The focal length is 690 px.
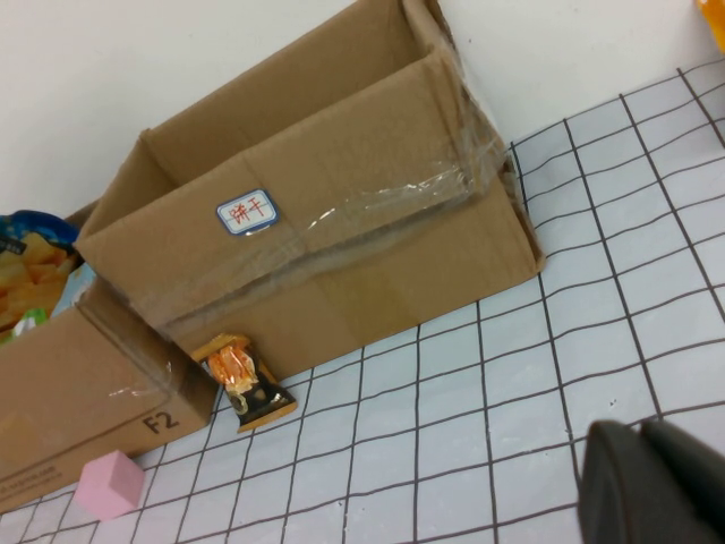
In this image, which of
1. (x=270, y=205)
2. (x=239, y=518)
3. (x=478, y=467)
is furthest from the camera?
(x=239, y=518)

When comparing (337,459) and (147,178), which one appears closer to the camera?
(337,459)

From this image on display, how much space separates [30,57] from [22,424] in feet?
1.038

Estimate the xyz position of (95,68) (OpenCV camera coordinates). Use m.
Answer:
(-0.233, -0.193, 0.611)

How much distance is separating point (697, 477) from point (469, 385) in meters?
0.365

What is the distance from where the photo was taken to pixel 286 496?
1.536 ft

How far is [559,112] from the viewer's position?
62.6 centimetres

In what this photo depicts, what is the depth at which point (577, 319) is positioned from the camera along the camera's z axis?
45.1 centimetres

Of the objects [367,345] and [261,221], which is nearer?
[261,221]

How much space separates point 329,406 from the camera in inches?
20.14

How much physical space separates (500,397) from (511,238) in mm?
111

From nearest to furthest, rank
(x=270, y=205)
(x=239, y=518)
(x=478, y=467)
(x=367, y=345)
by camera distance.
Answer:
(x=478, y=467) < (x=270, y=205) < (x=239, y=518) < (x=367, y=345)

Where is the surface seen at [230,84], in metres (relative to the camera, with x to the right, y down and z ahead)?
(-0.108, -0.171, 0.579)

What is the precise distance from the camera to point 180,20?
1.908 ft

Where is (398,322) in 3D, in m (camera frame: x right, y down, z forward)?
(0.029, 0.026, 0.522)

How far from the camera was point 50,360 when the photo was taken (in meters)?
0.512

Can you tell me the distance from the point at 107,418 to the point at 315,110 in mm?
307

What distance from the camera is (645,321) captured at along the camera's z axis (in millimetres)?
423

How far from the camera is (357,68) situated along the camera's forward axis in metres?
0.567

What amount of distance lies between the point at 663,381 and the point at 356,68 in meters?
0.341

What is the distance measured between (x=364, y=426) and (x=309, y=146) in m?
0.196

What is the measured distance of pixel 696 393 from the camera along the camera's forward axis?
37.1 centimetres

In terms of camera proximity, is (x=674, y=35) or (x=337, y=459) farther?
(x=674, y=35)
